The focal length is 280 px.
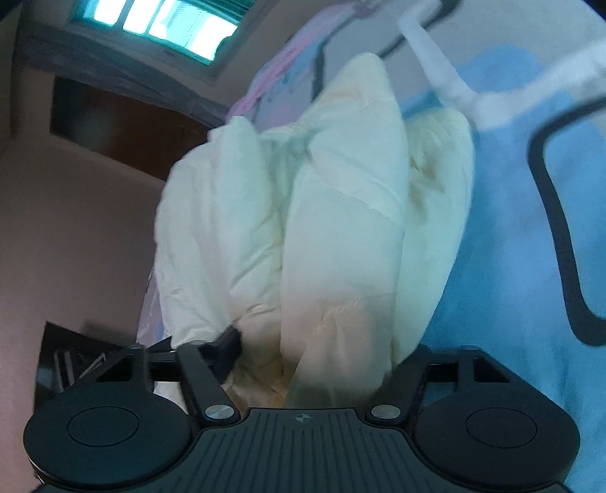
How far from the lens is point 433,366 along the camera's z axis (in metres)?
0.08

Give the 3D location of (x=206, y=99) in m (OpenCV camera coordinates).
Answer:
(-0.747, -1.243, 1.805)

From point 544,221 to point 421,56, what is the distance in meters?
0.15

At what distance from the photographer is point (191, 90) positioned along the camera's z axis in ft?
5.69

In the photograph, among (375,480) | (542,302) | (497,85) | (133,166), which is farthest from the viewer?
(133,166)

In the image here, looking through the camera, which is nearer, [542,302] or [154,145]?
[542,302]

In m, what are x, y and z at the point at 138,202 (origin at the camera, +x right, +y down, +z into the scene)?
(-1.613, -0.587, 2.369)

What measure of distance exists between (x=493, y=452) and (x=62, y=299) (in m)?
2.59

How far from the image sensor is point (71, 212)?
1881mm

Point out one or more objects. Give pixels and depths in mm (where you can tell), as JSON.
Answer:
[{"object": "bright window", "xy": [166, 26]}, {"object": "bedsheet", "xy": [511, 247], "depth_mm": 77}]

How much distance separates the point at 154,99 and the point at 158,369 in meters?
2.26

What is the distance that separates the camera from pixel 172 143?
2.13 meters

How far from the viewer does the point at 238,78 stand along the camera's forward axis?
1.68 metres

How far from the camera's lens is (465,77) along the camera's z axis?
4.34 inches

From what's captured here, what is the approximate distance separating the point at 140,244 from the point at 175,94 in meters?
1.37

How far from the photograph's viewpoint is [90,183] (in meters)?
2.06

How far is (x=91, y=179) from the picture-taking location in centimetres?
207.3

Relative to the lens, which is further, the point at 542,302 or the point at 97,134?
the point at 97,134
